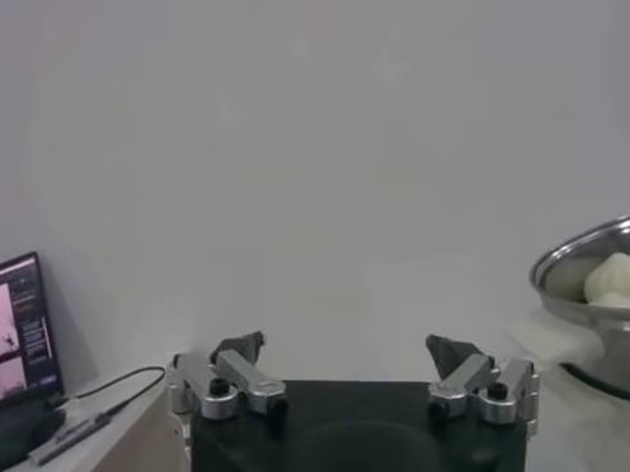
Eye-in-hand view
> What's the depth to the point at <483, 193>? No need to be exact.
66 cm
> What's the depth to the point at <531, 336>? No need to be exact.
35 cm
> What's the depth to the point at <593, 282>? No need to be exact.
45 cm
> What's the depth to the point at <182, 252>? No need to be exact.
72 cm
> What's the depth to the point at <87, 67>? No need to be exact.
71 cm
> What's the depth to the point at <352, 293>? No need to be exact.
70 cm
